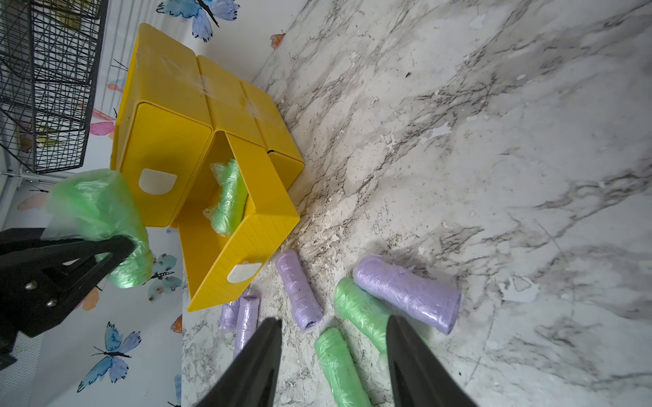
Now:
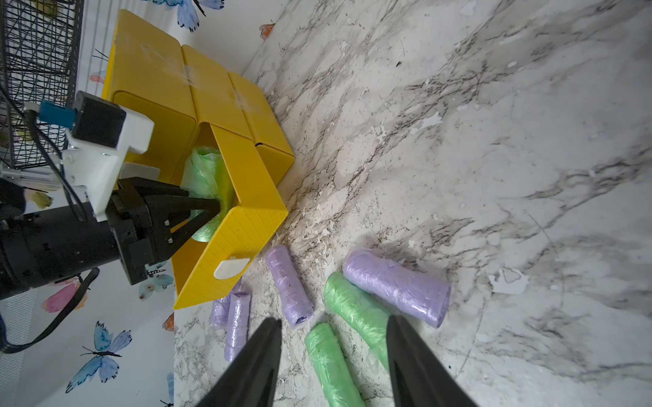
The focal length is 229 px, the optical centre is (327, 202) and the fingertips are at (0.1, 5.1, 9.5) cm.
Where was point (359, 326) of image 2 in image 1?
[370, 331]
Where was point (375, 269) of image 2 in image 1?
[385, 275]
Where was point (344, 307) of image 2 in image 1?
[354, 312]
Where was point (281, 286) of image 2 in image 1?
[291, 291]
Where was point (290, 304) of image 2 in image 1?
[300, 308]
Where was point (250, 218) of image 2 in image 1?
[264, 224]
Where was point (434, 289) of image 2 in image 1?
[445, 296]
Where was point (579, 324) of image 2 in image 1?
[590, 333]
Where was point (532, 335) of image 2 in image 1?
[543, 343]
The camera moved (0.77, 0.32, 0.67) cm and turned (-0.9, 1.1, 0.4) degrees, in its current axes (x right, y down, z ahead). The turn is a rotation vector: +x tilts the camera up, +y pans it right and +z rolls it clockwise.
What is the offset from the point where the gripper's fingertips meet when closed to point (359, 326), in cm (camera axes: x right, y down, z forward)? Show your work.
In image 1: (370, 331)
Lens distortion: small
Without the rotation = (370, 331) rotated by (0.9, -1.1, -0.4) degrees = (366, 326)
Parallax in x = 366 - 359 = 7 px, too small to triangulate
Depth by eye: about 23.2 cm
Right of the camera: about 3.3 cm
Down from the camera: about 11.8 cm
From the fingertips = (right, down, depth) - fingertips = (3.3, 11.8, 23.2) - (0.1, 5.1, 9.5) = (3.2, 6.7, 13.7) cm
Between the fingers? no
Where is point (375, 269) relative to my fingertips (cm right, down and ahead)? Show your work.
In image 1: (385, 275)
Lens distortion: small
Without the rotation = (385, 275) rotated by (0.9, -1.1, -0.4) degrees = (381, 270)
Parallax in x = 381 - 375 = 6 px, too small to triangulate
Depth by eye: about 22.8 cm
Right of the camera: about 4.8 cm
Down from the camera: about 6.3 cm
From the fingertips = (right, down, depth) - fingertips = (4.8, 6.3, 22.8) - (0.1, 5.1, 9.5) = (4.7, 1.2, 13.3) cm
Between the fingers? no
